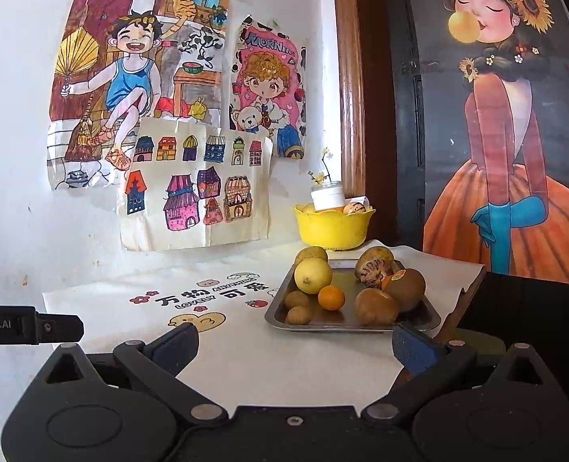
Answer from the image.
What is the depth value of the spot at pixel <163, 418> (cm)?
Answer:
Estimated at 4.7 cm.
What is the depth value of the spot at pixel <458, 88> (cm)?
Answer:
Estimated at 77.4 cm.
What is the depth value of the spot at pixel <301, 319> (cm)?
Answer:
Estimated at 32.7 cm.
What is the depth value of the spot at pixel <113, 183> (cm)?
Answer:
Estimated at 49.0 cm.
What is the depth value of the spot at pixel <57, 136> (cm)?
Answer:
Estimated at 39.3 cm.
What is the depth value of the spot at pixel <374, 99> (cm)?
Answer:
Estimated at 83.2 cm.
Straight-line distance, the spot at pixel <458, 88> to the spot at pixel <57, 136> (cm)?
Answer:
Estimated: 106.3 cm.
